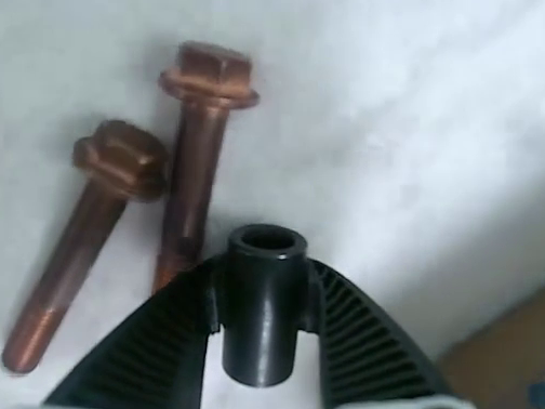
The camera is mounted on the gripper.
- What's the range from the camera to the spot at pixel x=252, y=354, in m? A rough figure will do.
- 0.12 m
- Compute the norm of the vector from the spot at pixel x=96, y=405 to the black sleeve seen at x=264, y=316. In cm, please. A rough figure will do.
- 4 cm
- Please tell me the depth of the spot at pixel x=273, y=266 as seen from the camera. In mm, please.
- 109 mm
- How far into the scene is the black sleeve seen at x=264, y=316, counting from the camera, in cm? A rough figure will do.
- 11 cm
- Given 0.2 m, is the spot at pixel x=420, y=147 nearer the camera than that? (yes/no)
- Yes
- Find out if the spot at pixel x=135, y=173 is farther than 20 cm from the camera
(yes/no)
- No
